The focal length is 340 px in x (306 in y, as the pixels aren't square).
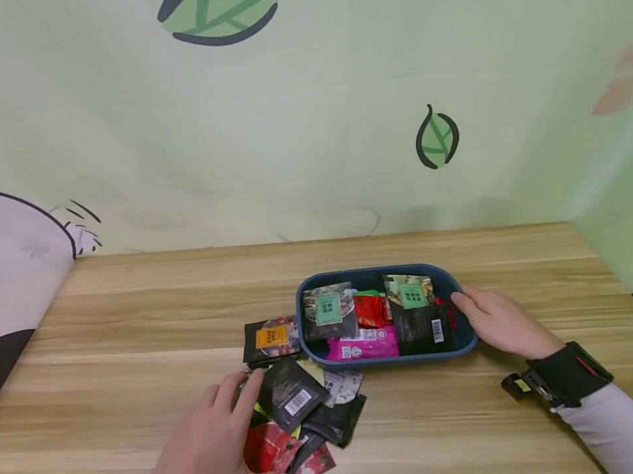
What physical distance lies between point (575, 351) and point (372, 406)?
24.9 centimetres

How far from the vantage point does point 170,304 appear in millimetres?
611

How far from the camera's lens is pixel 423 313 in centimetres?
50.9

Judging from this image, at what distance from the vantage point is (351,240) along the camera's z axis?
694mm

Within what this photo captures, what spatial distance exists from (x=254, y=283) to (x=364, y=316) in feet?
0.732

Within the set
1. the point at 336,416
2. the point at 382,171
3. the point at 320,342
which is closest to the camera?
the point at 336,416

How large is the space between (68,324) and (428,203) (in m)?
0.694

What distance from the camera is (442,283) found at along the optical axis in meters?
0.546

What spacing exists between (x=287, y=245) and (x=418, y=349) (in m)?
0.320

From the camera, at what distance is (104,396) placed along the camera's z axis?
0.482m

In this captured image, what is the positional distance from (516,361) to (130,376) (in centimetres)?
56.4

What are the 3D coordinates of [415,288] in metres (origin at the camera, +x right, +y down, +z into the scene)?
(0.153, 0.089, 0.544)

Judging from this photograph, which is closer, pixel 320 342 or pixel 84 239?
pixel 320 342

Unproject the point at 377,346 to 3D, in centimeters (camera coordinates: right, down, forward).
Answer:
(8.4, 16.8, 47.7)

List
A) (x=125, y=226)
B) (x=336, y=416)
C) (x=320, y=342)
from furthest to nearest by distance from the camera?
(x=125, y=226) → (x=320, y=342) → (x=336, y=416)

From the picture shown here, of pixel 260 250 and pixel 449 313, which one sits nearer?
pixel 449 313

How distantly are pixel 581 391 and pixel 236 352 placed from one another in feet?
1.424

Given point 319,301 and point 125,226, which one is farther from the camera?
point 125,226

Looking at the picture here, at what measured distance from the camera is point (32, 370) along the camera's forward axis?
51.8 centimetres

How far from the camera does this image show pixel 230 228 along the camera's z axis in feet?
2.153

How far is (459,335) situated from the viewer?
20.45 inches

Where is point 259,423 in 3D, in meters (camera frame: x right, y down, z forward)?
(-0.073, 0.268, 0.437)

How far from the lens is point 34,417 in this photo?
0.469 m
